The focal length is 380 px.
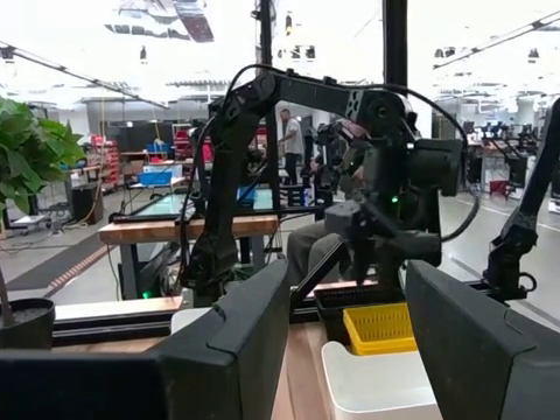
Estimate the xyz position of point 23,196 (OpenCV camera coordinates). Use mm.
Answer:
(-337, -18, 535)

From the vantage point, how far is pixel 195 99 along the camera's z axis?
4.706 metres

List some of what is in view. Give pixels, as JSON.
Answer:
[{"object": "yellow mesh basket", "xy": [379, 327]}]

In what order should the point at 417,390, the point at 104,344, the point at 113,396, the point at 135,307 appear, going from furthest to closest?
the point at 135,307 → the point at 104,344 → the point at 417,390 → the point at 113,396

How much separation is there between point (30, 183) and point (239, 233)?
112.2 cm

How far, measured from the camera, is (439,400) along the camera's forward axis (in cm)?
8.1

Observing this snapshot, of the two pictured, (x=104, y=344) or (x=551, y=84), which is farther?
(x=551, y=84)

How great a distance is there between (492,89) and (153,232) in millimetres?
4377

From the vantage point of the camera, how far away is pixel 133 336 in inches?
27.88

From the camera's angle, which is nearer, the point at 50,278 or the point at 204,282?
the point at 204,282

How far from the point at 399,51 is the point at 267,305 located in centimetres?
67.6

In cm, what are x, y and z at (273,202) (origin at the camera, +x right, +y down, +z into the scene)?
(-2.6, -3.6, 183.5)

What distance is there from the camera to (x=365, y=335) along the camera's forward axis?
0.594 metres

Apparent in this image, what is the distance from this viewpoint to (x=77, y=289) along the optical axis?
308.5cm

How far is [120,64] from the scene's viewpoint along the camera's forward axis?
15.026ft

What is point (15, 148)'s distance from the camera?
1.740 feet

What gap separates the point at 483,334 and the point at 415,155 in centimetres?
47.5

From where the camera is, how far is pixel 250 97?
0.609m
